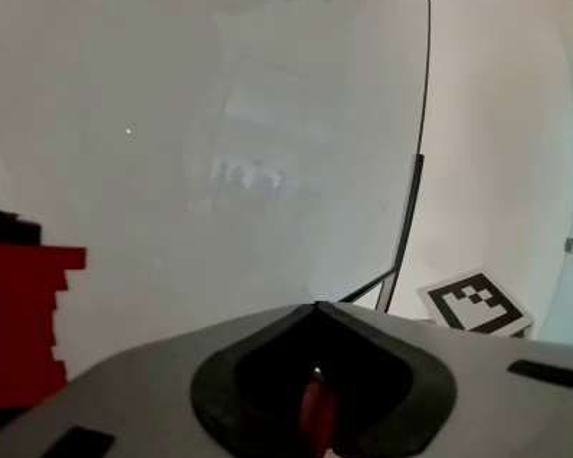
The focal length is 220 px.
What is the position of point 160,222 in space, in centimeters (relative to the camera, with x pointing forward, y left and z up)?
(11.1, 6.8, 0.2)

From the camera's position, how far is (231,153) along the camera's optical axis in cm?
13.1

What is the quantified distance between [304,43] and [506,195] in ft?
3.889

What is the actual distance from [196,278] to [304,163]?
12.7 centimetres

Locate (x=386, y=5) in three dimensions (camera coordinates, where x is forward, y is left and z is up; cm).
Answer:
(22.1, -15.6, 36.5)

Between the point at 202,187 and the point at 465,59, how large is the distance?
138.3cm

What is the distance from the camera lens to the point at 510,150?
0.695m

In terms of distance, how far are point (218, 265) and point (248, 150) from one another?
0.080 m

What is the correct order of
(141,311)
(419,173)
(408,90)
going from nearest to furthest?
1. (141,311)
2. (408,90)
3. (419,173)

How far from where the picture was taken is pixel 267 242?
177 mm

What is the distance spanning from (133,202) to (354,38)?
10.99 inches

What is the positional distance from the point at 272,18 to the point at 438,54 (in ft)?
3.963

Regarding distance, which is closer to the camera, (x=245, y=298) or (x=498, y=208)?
(x=245, y=298)

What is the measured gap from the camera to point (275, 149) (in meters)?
0.158

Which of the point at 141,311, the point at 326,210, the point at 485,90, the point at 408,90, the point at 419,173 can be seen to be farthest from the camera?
the point at 485,90

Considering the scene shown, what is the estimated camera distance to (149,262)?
0.364ft

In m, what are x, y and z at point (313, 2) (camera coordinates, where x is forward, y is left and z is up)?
(0.134, -0.018, 0.204)

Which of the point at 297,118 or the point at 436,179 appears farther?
the point at 436,179

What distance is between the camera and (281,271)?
200 mm

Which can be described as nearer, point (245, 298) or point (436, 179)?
point (245, 298)

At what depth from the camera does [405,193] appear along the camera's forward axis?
1.546 feet

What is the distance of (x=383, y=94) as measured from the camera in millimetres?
277

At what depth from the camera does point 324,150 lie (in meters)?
0.204
